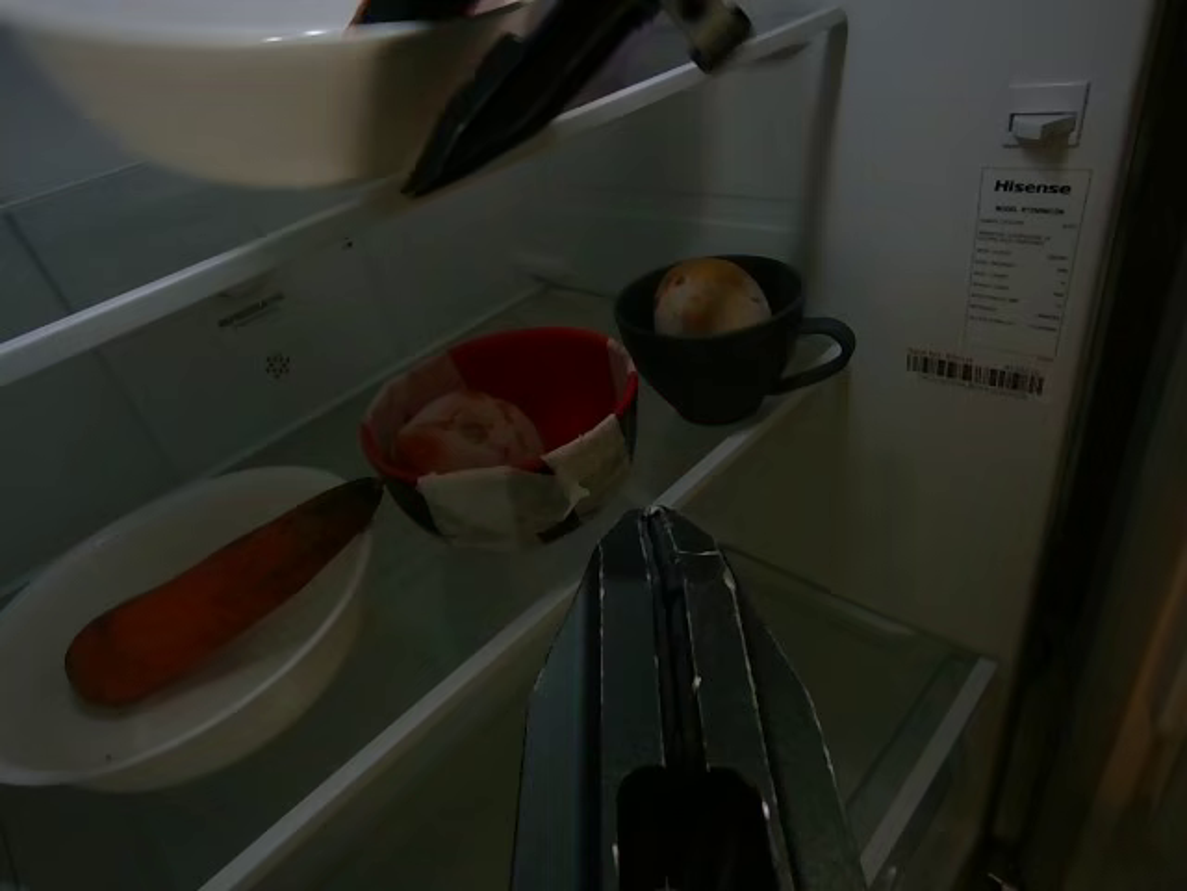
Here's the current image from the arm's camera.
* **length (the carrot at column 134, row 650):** 12.5 cm
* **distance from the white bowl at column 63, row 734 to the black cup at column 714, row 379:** 30.2 cm
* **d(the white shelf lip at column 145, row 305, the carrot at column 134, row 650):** 15.9 cm
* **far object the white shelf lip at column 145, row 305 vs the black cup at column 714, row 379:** The black cup
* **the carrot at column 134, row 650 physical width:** 3.1 cm
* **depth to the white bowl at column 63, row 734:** 26.4 cm
